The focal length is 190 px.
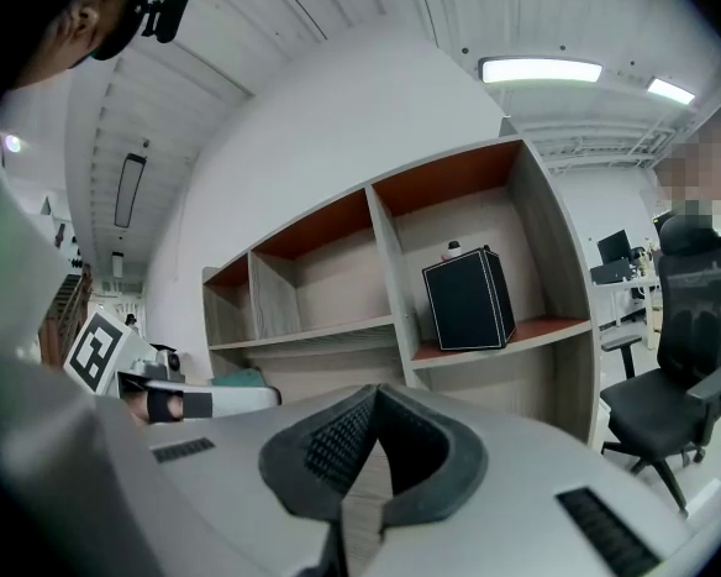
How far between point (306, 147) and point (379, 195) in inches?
17.22

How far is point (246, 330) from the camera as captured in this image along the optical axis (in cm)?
60.7

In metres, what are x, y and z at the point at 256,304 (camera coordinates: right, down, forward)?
(-0.229, 0.034, 0.385)

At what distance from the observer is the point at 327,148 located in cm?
48.8

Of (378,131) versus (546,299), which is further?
(378,131)

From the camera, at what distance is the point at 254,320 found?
0.379 meters

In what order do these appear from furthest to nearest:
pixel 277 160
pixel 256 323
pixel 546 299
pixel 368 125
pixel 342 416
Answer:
1. pixel 277 160
2. pixel 368 125
3. pixel 256 323
4. pixel 546 299
5. pixel 342 416

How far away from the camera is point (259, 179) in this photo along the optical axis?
63.5 centimetres

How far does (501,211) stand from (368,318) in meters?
0.351

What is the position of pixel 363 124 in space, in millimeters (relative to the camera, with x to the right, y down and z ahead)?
(-2, -472, 439)

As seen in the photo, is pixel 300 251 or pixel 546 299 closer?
pixel 546 299

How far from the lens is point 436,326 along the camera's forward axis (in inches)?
9.11

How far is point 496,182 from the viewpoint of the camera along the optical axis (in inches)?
10.82

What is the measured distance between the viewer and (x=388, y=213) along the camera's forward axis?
0.332 meters

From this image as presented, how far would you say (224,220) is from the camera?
0.739m

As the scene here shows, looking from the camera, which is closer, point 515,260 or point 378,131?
point 515,260

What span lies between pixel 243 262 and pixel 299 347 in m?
0.267

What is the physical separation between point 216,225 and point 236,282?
424mm

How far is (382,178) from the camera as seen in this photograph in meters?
0.262

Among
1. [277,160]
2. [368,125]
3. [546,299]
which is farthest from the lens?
[277,160]

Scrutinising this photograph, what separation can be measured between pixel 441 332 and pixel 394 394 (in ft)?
0.520

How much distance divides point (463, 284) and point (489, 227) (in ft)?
0.635

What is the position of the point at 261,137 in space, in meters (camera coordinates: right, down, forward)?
(-0.473, -0.693, 0.688)
